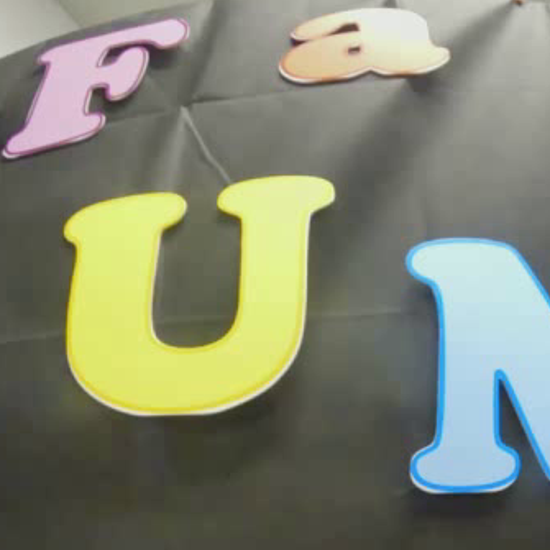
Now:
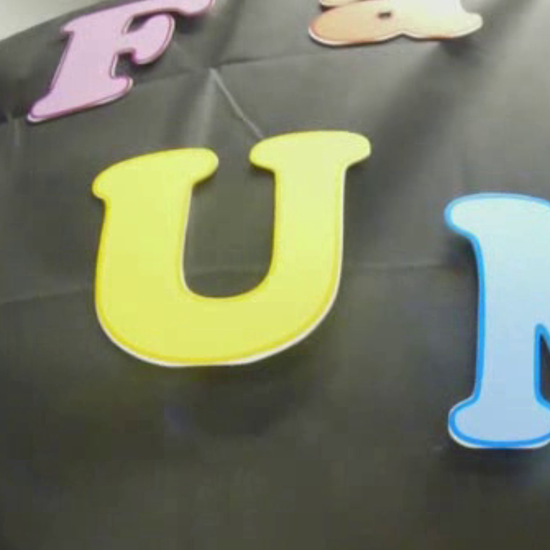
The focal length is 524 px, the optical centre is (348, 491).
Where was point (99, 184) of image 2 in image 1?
[70, 228]
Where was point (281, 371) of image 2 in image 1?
[248, 418]
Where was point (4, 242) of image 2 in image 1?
out of view
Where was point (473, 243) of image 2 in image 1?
[434, 290]
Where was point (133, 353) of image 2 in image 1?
[104, 402]
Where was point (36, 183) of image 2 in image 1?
[10, 223]
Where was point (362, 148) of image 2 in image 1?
[326, 194]
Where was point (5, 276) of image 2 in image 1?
out of view
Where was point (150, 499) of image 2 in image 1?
[122, 542]
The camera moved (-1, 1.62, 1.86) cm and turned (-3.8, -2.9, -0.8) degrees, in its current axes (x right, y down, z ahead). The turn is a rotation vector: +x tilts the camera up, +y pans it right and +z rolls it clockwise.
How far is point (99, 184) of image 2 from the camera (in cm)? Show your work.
Same point in image 1: (70, 228)
Lens distortion: too large to triangulate
Depth ≈ 51.9 cm
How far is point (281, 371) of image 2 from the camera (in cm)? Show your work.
Same point in image 1: (248, 418)
Lens distortion: too large to triangulate
Depth ≈ 55.8 cm
